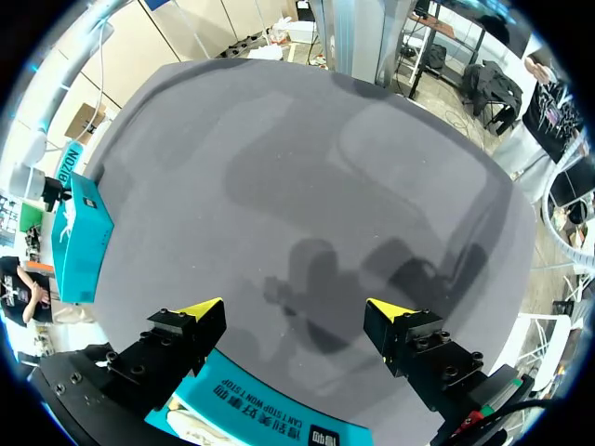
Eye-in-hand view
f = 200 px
- point (171, 195) depth (centimeters): 35.2
- range point (286, 344) to point (349, 303) (centimeters): 11.4
- closer one (point (218, 220), point (349, 303)): point (349, 303)
- point (345, 119) → point (218, 220) length (centimeters): 30.4
